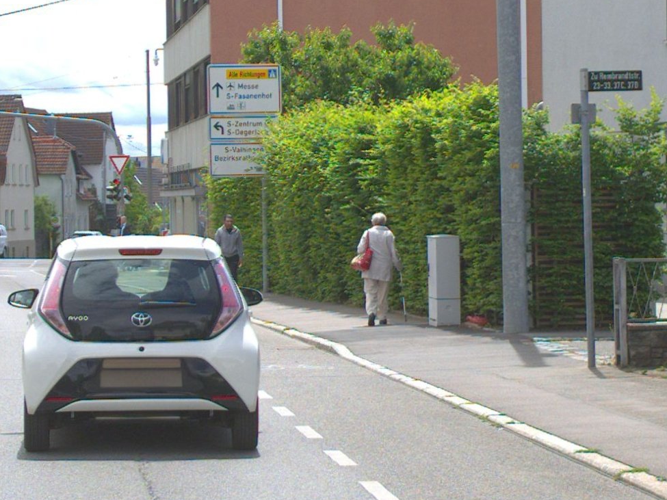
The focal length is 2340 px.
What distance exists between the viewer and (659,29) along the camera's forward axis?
130ft

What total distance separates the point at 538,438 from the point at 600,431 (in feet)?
1.53

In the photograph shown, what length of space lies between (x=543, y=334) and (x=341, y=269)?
13.1 meters

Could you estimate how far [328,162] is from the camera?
40.4 metres

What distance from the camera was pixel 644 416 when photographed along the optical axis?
18.3 meters

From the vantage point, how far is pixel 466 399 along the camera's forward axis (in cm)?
2055

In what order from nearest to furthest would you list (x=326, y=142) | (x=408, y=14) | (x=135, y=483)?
(x=135, y=483)
(x=326, y=142)
(x=408, y=14)

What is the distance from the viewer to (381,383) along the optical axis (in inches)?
915

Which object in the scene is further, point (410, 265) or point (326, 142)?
point (326, 142)

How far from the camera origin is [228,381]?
15.2 metres

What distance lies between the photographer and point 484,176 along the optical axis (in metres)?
30.4

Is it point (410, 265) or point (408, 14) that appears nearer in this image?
point (410, 265)

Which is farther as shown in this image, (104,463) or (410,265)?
(410,265)

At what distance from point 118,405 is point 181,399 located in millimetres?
408

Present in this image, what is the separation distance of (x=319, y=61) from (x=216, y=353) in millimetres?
36947

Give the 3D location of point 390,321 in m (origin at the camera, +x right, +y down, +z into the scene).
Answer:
(0.79, 0.97, 32.31)

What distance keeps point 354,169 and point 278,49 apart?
14.6 m

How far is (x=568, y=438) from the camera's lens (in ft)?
54.7

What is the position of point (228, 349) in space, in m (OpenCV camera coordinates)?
(-0.68, 0.64, 15.21)

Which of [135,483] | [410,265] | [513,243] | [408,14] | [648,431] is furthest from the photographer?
[408,14]

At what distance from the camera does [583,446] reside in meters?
16.1

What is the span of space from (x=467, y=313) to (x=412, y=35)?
22803 millimetres

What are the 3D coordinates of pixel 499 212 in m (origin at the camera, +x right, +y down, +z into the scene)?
(2.07, -0.47, 29.49)
